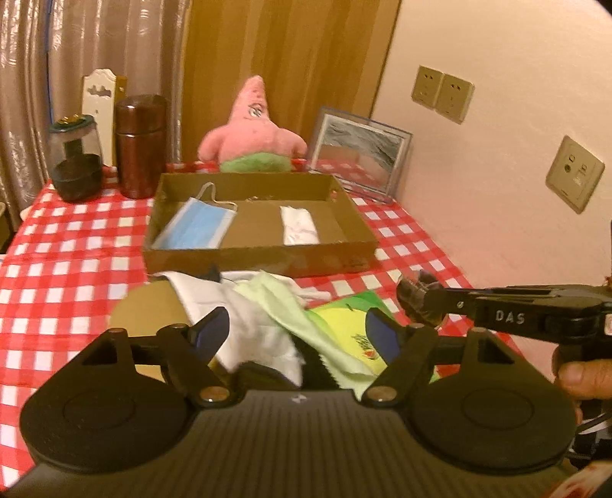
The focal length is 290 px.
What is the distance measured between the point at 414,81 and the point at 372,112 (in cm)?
18.5

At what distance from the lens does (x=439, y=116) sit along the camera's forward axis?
51.6 cm

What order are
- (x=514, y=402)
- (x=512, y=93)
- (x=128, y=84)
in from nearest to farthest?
1. (x=514, y=402)
2. (x=512, y=93)
3. (x=128, y=84)

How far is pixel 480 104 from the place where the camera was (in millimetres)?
412

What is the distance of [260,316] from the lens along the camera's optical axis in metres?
0.231

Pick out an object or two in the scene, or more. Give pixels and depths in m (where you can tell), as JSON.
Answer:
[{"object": "pink star plush", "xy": [252, 134], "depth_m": 0.528}, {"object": "folded white cloth", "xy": [298, 226], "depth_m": 0.485}, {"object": "shallow cardboard tray", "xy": [260, 264]}, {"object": "glass jar", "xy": [75, 161]}, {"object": "brown canister", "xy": [140, 145], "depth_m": 0.450}, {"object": "dark purple scrunchie", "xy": [419, 302], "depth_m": 0.229}]

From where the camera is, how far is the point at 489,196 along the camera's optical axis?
432 mm

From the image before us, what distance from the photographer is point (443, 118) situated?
0.508 metres

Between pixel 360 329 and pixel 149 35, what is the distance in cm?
149.0

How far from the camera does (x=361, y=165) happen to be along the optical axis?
2.056 ft

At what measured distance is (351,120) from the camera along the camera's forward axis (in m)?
0.598

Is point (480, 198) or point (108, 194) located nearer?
point (480, 198)

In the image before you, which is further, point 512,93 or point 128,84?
point 128,84

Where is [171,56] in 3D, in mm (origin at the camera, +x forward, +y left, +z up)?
(1084, 623, 912)

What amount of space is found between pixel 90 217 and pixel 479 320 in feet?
1.949

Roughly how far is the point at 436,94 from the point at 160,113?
0.563 m

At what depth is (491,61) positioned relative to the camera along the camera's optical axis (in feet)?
1.174

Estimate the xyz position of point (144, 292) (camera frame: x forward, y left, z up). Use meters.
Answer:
(0.198, 0.121, -0.039)
